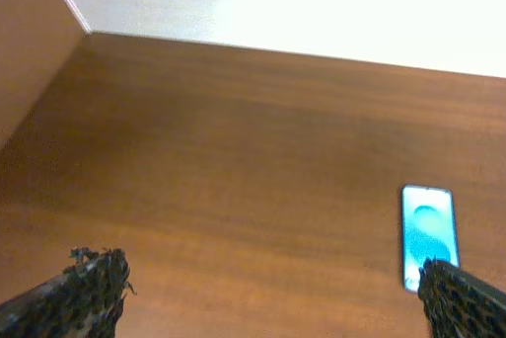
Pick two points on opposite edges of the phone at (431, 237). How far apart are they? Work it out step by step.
Real span ≈ 7.8 cm
Opposite edges: (402, 239), (456, 236)
Apparent span = √((456 - 402)² + (239 - 236)²) = 54 px
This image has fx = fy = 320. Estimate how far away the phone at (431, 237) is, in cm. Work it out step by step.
Depth = focal length × real span / apparent span = 320 × 7.8 / 54 = 46.2 cm
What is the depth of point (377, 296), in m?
0.432
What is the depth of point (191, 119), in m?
0.596
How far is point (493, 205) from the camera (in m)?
0.498
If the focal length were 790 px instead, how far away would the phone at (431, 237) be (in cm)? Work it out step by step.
Depth = focal length × real span / apparent span = 790 × 7.8 / 54 = 114.1 cm
